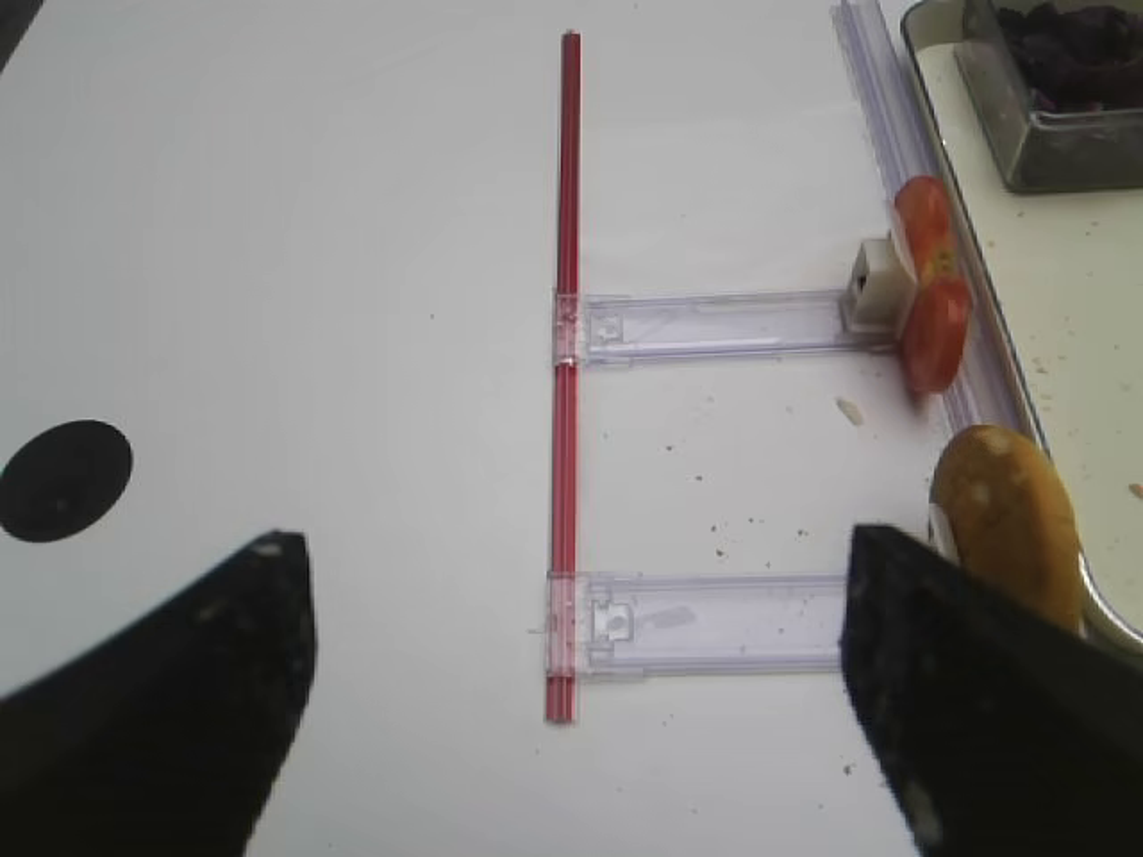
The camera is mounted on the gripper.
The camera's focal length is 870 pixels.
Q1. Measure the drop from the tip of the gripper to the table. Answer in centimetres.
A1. 21.1

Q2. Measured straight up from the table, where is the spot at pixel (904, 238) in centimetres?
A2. 4.8

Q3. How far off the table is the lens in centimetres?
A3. 32.7

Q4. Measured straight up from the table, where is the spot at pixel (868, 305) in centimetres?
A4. 2.3

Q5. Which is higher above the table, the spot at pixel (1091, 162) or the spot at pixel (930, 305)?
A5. spot at pixel (930, 305)

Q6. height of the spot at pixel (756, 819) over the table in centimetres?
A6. 0.0

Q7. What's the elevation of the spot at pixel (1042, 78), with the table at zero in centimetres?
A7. 3.2

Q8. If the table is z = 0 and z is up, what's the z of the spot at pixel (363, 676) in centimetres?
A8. 0.0

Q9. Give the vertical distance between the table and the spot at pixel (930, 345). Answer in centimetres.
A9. 4.1

